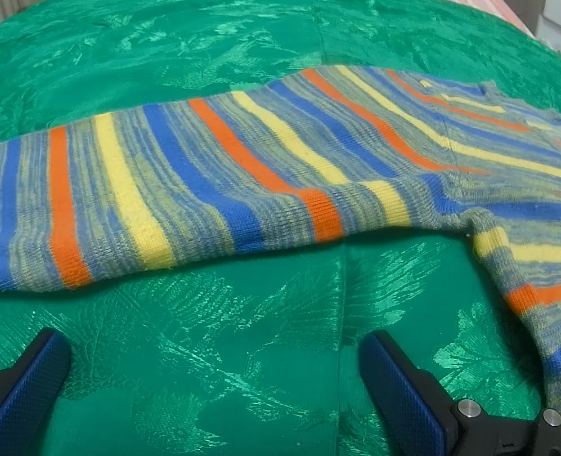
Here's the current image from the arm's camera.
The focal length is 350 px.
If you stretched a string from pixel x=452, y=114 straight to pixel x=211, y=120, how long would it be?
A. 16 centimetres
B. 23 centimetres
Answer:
A
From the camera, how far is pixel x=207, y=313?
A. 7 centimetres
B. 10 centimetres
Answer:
B
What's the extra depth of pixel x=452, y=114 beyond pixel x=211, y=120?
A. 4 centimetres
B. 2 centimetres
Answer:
A
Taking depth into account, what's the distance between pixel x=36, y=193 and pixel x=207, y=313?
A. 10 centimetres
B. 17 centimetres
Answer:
A
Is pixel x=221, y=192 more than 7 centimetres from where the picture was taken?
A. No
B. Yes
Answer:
B
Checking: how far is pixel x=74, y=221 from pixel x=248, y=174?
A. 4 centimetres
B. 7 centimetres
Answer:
B
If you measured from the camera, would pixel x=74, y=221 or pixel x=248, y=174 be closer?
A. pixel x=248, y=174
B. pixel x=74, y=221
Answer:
B
